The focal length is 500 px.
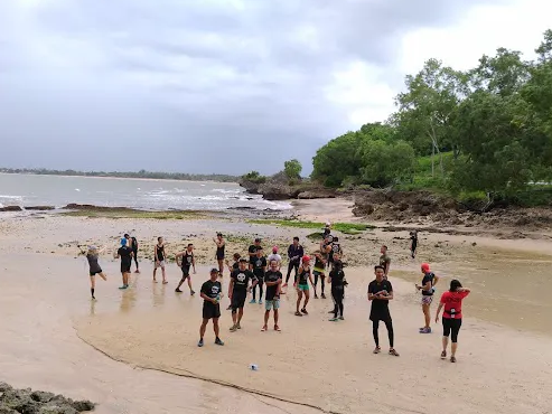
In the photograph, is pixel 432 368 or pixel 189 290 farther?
pixel 189 290

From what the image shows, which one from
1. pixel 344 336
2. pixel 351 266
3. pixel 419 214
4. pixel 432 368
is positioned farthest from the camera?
pixel 419 214

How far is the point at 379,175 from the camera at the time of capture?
72623mm

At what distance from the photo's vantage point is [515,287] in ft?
55.2

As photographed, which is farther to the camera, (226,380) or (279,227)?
(279,227)

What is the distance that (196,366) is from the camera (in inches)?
358

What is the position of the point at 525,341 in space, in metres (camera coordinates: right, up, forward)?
(5.44, -2.94, 10.89)

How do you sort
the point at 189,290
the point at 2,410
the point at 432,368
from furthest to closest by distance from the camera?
the point at 189,290
the point at 432,368
the point at 2,410

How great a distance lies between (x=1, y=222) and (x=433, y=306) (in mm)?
33624

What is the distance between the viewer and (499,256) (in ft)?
77.1

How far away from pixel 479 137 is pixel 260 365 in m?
33.2

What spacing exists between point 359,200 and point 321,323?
43.0 meters

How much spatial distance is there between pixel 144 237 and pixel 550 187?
109ft

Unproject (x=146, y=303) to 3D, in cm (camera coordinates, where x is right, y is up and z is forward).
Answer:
(-359, -268, 1395)

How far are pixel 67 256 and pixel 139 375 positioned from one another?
14712 mm

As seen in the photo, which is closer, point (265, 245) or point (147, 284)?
point (147, 284)

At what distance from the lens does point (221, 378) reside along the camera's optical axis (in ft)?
28.0

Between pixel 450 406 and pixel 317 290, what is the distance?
8.71 metres

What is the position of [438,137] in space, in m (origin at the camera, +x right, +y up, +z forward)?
(21.55, 9.28, 66.47)

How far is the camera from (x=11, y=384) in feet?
26.7

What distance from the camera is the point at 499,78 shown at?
1951 inches

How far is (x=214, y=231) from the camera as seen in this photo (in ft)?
111

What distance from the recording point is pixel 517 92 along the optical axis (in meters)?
40.5
